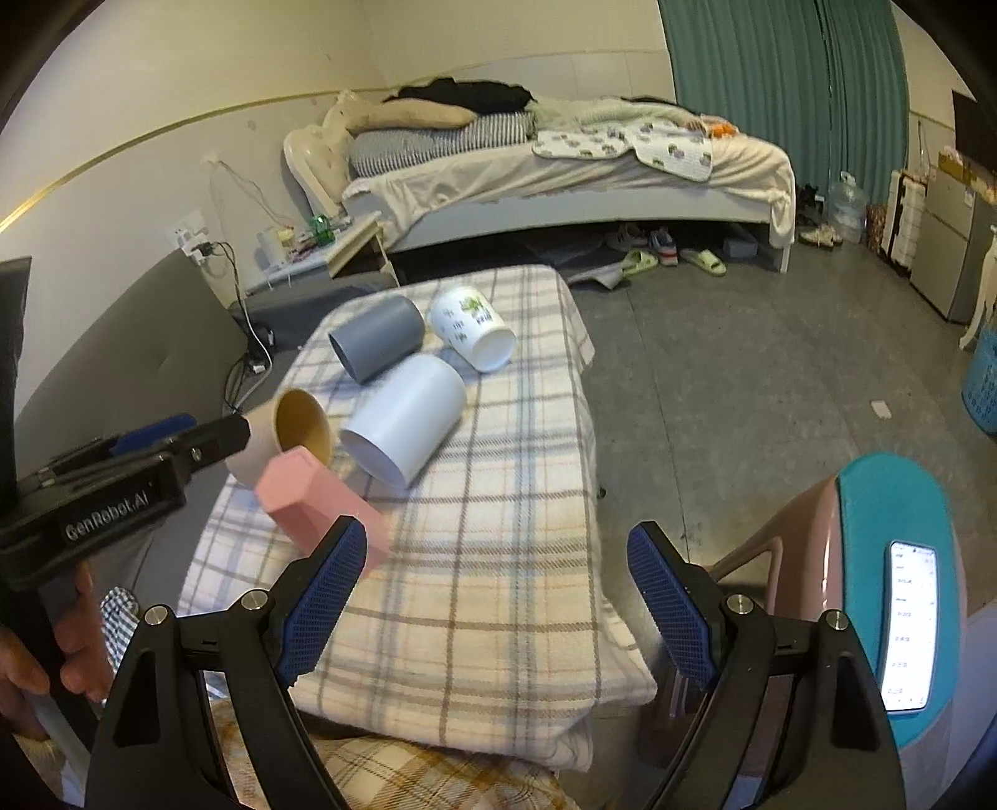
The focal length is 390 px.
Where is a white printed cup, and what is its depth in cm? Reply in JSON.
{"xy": [465, 321], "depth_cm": 37.4}
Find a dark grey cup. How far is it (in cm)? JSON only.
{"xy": [368, 344], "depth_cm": 40.2}
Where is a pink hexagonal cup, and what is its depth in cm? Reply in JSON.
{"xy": [299, 490], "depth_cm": 20.7}
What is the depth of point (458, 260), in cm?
176.4
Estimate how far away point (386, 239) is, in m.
1.47
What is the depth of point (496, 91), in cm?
127.5
